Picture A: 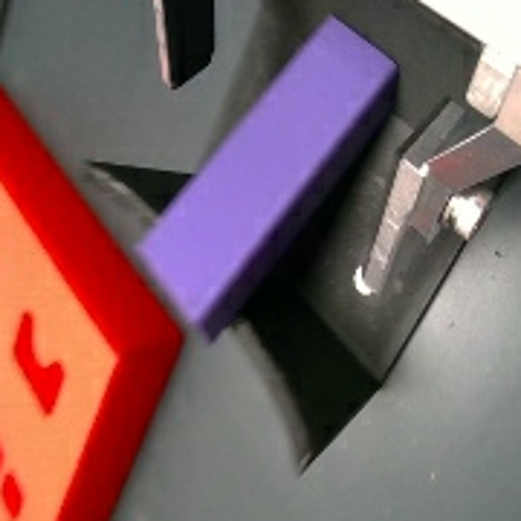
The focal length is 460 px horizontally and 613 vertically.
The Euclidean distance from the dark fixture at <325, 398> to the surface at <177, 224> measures 6.8cm.
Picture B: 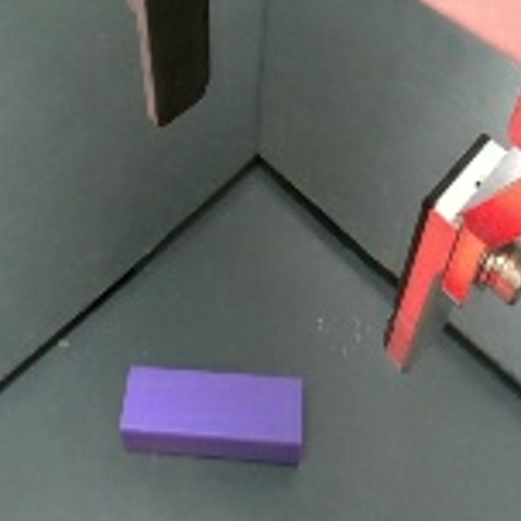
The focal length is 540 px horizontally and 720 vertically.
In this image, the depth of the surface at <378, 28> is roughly 37.5cm.
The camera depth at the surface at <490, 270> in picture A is 17.3cm.
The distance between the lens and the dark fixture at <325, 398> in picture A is 15.8cm.
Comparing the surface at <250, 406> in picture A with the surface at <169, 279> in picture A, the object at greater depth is the surface at <250, 406> in picture A.
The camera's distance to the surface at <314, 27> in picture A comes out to 19.0cm.
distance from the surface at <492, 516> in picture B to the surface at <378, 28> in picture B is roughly 24.3cm
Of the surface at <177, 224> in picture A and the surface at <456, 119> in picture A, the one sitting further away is the surface at <177, 224> in picture A.
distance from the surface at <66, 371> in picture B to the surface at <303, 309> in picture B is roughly 15.3cm
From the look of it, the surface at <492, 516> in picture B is 28.9cm from the camera.
